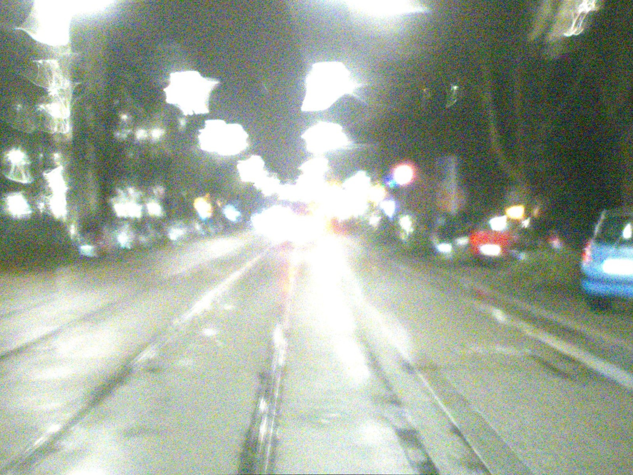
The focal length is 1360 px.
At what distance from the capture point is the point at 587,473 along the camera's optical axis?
8.14m

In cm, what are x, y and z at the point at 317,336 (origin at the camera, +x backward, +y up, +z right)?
(-1664, -120, 1)

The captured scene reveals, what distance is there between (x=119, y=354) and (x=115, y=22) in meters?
39.3

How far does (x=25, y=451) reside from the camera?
8.82 metres

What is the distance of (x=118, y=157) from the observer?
66.2 metres

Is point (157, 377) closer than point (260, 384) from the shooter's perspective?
No

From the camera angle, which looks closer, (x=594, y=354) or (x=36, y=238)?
(x=594, y=354)

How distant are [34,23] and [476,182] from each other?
63.8ft

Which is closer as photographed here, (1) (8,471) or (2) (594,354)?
(1) (8,471)

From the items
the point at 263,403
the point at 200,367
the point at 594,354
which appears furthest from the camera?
the point at 594,354

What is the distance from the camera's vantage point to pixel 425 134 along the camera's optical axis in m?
55.3

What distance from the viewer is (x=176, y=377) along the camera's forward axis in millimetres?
13137

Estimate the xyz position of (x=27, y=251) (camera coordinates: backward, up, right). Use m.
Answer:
(-46.77, -0.48, -9.96)

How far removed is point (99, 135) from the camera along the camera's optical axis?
62.2 metres

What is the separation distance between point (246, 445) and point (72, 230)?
48.5 m

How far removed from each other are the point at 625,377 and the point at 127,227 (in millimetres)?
58165

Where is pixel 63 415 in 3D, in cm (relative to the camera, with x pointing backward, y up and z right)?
(-1046, -136, -195)

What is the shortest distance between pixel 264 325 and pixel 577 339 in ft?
14.5

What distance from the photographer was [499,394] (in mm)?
11741

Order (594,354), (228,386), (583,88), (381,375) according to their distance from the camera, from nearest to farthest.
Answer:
(228,386) → (381,375) → (594,354) → (583,88)

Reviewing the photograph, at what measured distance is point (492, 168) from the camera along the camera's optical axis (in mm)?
55150

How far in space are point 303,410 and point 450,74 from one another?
149ft

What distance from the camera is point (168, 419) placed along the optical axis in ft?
33.4
